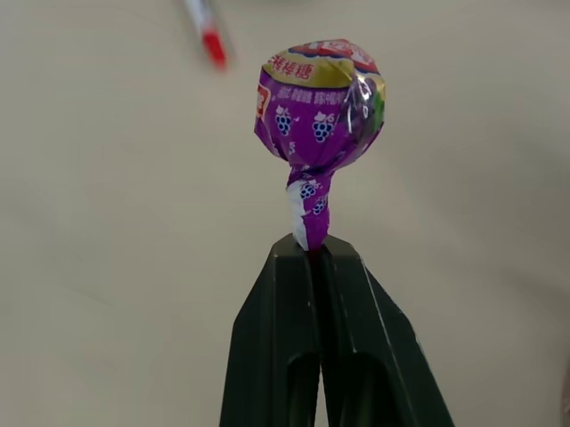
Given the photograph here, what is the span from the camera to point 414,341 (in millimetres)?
60

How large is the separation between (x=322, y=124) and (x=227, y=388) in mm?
52

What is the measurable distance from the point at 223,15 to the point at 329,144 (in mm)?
246

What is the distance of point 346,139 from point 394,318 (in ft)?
0.120

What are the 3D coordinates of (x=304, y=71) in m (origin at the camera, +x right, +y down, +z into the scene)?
(0.005, -0.030, 0.074)

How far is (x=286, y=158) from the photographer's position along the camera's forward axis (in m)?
0.078

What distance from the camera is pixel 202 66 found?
249 millimetres

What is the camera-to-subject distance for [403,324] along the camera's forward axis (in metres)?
0.062

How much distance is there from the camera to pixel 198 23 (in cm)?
26.5

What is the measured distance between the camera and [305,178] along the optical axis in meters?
0.077

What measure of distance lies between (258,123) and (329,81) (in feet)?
0.062

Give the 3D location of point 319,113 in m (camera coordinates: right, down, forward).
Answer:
(0.008, -0.021, 0.072)

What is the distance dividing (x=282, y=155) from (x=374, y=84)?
0.025 metres

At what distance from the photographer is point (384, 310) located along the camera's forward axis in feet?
0.210

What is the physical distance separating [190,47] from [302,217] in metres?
0.228

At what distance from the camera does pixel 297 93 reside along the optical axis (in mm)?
73

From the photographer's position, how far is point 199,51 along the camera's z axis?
255 millimetres

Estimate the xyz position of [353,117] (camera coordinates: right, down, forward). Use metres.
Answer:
(0.015, -0.020, 0.072)
